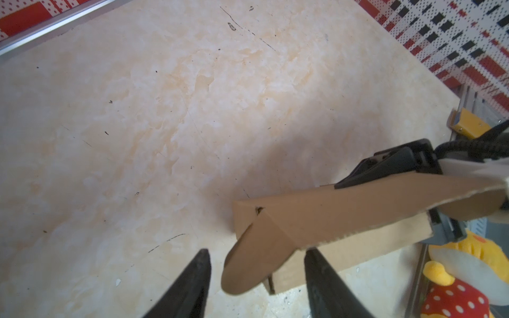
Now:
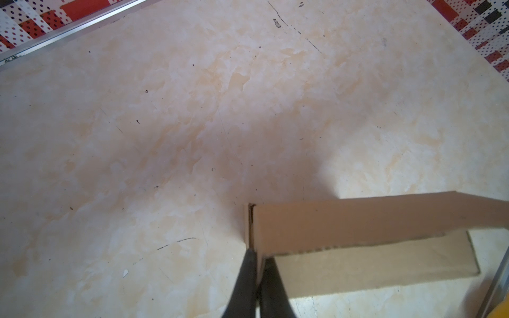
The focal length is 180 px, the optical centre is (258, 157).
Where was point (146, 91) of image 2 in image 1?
[110, 101]
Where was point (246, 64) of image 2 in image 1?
[209, 66]
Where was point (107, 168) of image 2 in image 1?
[80, 183]
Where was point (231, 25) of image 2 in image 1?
[188, 30]
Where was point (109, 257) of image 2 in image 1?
[97, 270]
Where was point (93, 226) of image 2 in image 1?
[74, 244]
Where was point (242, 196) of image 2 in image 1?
[224, 187]
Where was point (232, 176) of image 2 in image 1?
[211, 170]
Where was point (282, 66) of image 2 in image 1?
[242, 65]
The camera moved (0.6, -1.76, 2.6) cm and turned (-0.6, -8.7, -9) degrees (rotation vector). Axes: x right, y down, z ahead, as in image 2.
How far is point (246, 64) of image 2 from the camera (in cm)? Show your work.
Same point in image 1: (209, 66)
Lens distortion: small, but non-square pixels can throw off triangulation
Depth ~ 31.3 cm
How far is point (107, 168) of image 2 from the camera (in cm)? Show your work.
Same point in image 1: (80, 183)
Lens distortion: small
Corrected for the turn = (80, 183) rotated by (0.6, 8.7, 9) degrees = (126, 155)
Disparity in x = 126 - 107 = 19 px
Pixels from centre = 126 - 258 = -132 px
Depth = (focal length * move right - pixels from centre * move ahead) / disparity = (180 * 0.6 - (-132) * 2.6) / 19 = (108 - (-343.2)) / 19 = 451.2 / 19 = 23.7 cm
